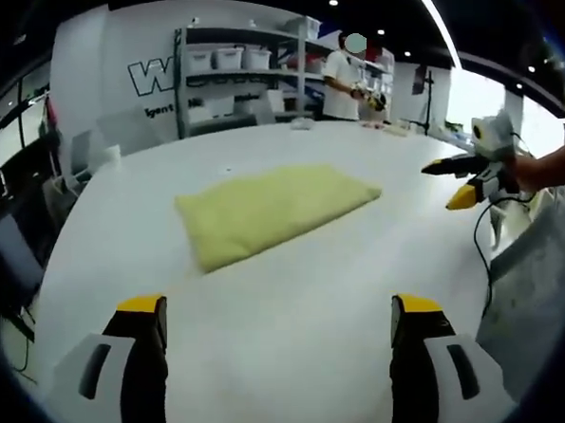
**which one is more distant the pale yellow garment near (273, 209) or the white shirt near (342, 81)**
the white shirt

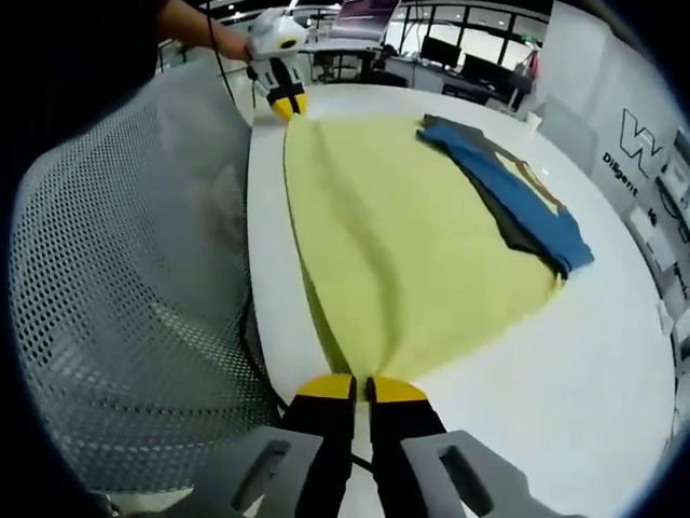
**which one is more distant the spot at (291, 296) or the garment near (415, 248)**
the garment near (415, 248)

